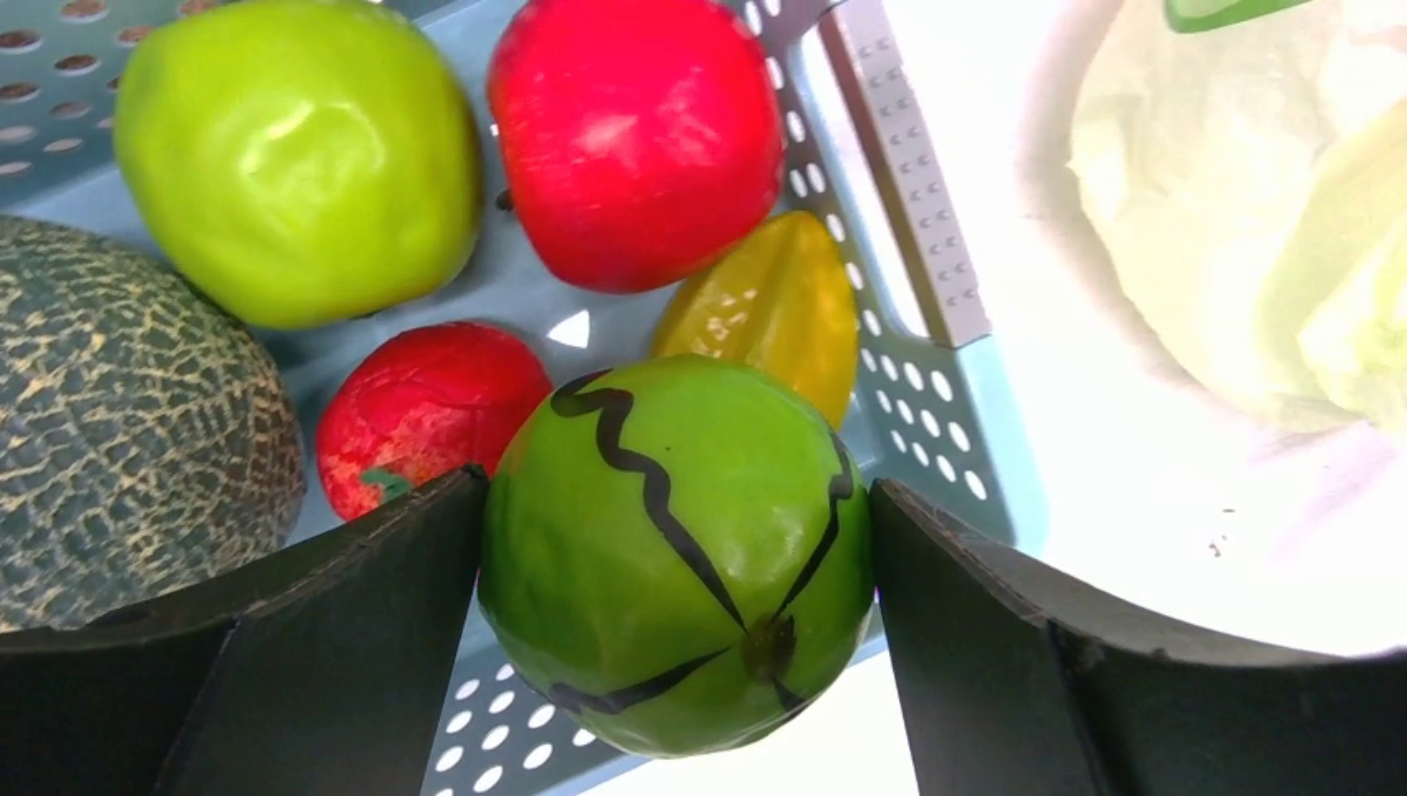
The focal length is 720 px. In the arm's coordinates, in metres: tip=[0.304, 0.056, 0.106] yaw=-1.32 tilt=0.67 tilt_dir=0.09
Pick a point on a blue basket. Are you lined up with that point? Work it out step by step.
Blue basket: pixel (905, 216)
Going straight down, the gripper lands at: (674, 488)
Gap right in the picture ≈ 0.053 m
Gap up in the picture ≈ 0.055 m
Picture right, in the arm's axes = (cos(yaw), sin(yaw)) = (cos(-1.32), sin(-1.32)) = (0.248, -0.969)
Picture up, in the arm's axes = (-sin(yaw), cos(yaw)) = (0.969, 0.248)
Move = gap right × picture right + gap up × picture up = 0.053 × (0.248, -0.969) + 0.055 × (0.969, 0.248) = (0.066, -0.038) m
Goal = tip + move = (0.304, 0.056) + (0.066, -0.038) = (0.370, 0.018) m
Distance to move = √(0.066² + (-0.038)²) = 0.076 m
Lined up (within 0.02 m)? 0.076 ≥ 0.02, so no
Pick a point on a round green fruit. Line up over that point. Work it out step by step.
Round green fruit: pixel (674, 496)
Going straight down, the gripper lands at: (674, 488)
Gap right in the picture ≈ -0.002 m
Gap up in the picture ≈ 0.011 m
Picture right, in the arm's axes = (cos(yaw), sin(yaw)) = (cos(-1.32), sin(-1.32)) = (0.248, -0.969)
Picture up, in the arm's axes = (-sin(yaw), cos(yaw)) = (0.969, 0.248)
Move = gap right × picture right + gap up × picture up = -0.002 × (0.248, -0.969) + 0.011 × (0.969, 0.248) = (0.010, 0.005) m
Goal = tip + move = (0.304, 0.056) + (0.010, 0.005) = (0.314, 0.061) m
Distance to move = √(0.010² + 0.005²) = 0.011 m
Already lined up (within 0.02 m)? 0.011 < 0.02, so yes
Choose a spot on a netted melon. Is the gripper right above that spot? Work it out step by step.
Netted melon: pixel (118, 431)
Going straight down, the gripper lands at: (674, 488)
Gap right in the picture ≈ -0.107 m
Gap up in the picture ≈ 0.014 m
Picture right, in the arm's axes = (cos(yaw), sin(yaw)) = (cos(-1.32), sin(-1.32)) = (0.248, -0.969)
Picture up, in the arm's axes = (-sin(yaw), cos(yaw)) = (0.969, 0.248)
Move = gap right × picture right + gap up × picture up = -0.107 × (0.248, -0.969) + 0.014 × (0.969, 0.248) = (-0.013, 0.107) m
Goal = tip + move = (0.304, 0.056) + (-0.013, 0.107) = (0.291, 0.163) m
Distance to move = √((-0.013)² + 0.107²) = 0.108 m
Lined up (within 0.02 m)? 0.108 ≥ 0.02, so no
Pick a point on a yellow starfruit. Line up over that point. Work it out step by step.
Yellow starfruit: pixel (762, 315)
Going straight down, the gripper lands at: (674, 488)
Gap right in the picture ≈ 0.027 m
Gap up in the picture ≈ 0.030 m
Picture right, in the arm's axes = (cos(yaw), sin(yaw)) = (cos(-1.32), sin(-1.32)) = (0.248, -0.969)
Picture up, in the arm's axes = (-sin(yaw), cos(yaw)) = (0.969, 0.248)
Move = gap right × picture right + gap up × picture up = 0.027 × (0.248, -0.969) + 0.030 × (0.969, 0.248) = (0.036, -0.019) m
Goal = tip + move = (0.304, 0.056) + (0.036, -0.019) = (0.340, 0.037) m
Distance to move = √(0.036² + (-0.019)²) = 0.041 m
Already lined up (within 0.02 m)? 0.041 ≥ 0.02, so no
